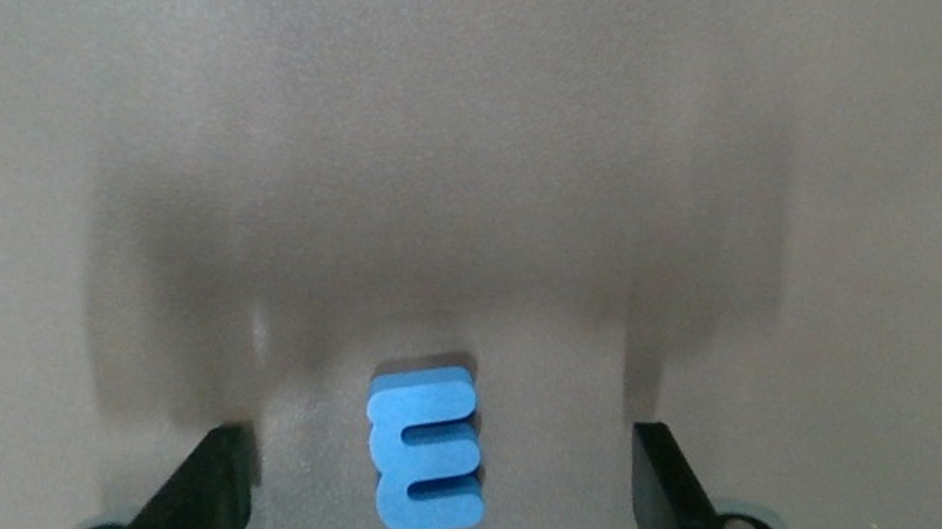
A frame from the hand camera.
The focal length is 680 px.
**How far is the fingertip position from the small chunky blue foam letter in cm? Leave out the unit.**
1.9

